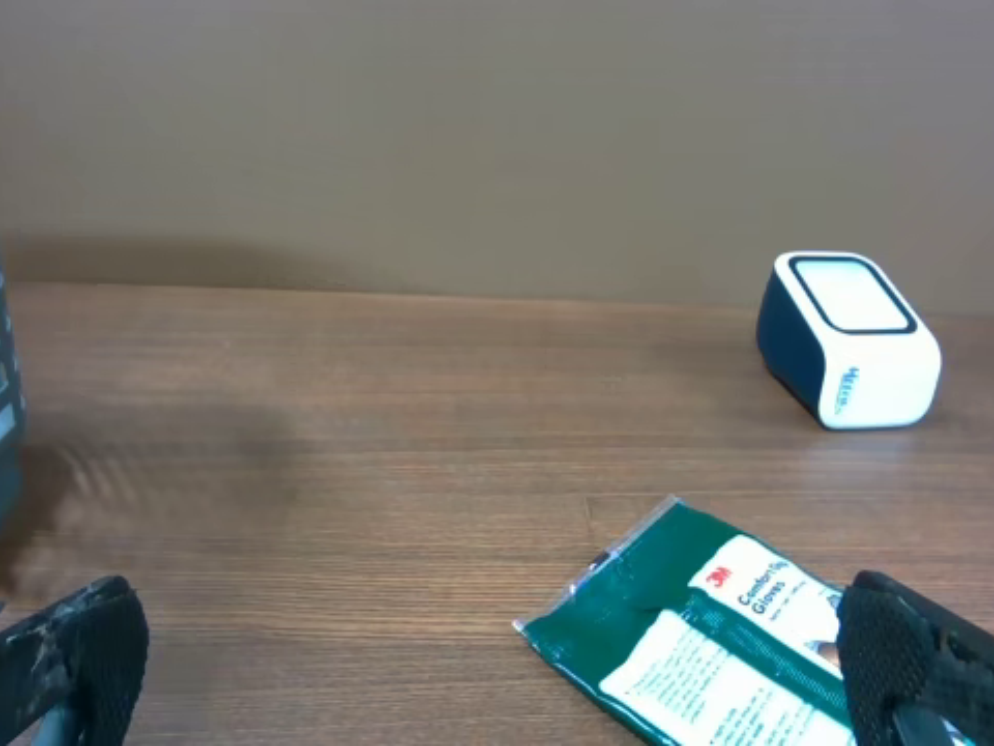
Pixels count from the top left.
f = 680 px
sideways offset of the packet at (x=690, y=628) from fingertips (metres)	0.085 right
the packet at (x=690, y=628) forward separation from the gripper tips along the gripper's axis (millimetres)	146
